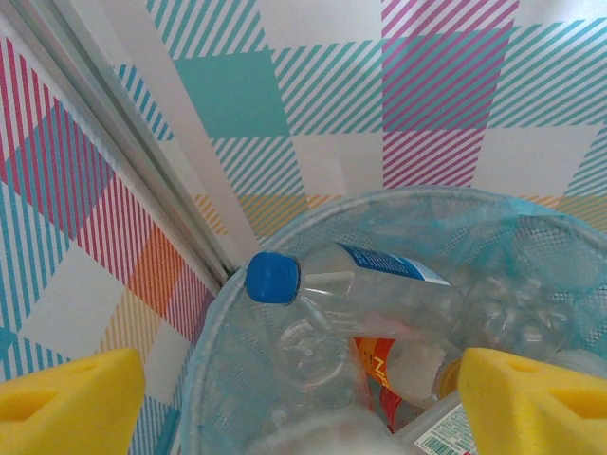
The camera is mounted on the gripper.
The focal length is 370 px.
### Less than 50cm between the lens and pixel (64, 25)?
yep

### What depth does the camera see pixel (332, 111) at in cm? A rough figure will do.
The camera is 33cm from pixel (332, 111).

### Assess if the plaid wall located at (312, 114) is at a larger distance from the camera than the blue-capped bottle located at (356, 288).
yep

### does the bin located at (220, 366) sit closer to the lens than pixel (366, 49) does
yep

### How far apart are pixel (376, 226) and pixel (366, 49) in real space, point to point in cm? A rough figure will do.
Just about 14cm.

### What's the depth of pixel (499, 413) in this frame in cm? A rough figure will do.
I'd say 8cm.

### Of the two, pixel (315, 191) and pixel (346, 93), which one is farther back?
Pixel (315, 191) lies farther out.

